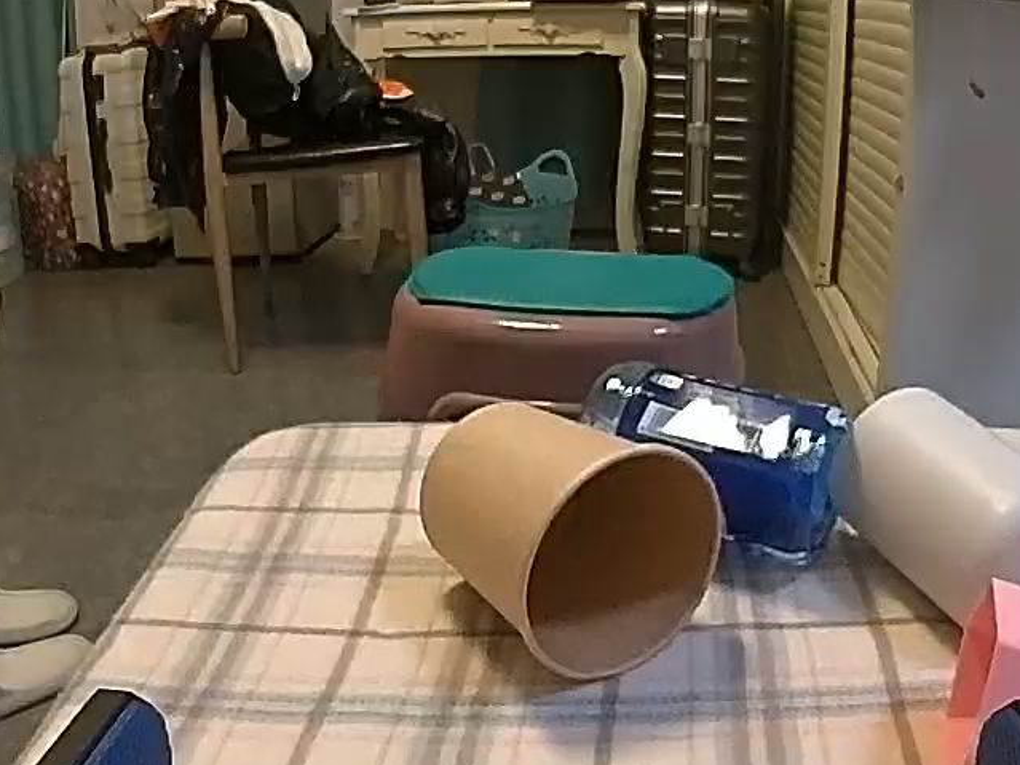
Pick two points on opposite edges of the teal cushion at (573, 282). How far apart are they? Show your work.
Actual size ≈ 30.7 cm
Edge pixels: (412, 274), (731, 290)
Size in pixels = √((731 - 412)² + (290 - 274)²) = 319 px
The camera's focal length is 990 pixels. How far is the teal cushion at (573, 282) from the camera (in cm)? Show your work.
Distance from the camera = focal length · actual size / size in pixels = 990 · 30.7 / 319 = 95.3 cm
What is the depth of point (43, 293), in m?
2.49
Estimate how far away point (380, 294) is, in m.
2.41
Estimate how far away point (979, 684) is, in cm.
31.1
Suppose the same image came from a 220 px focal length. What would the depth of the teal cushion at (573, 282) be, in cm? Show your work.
Distance from the camera = focal length · actual size / size in pixels = 220 · 30.7 / 319 = 21.2 cm
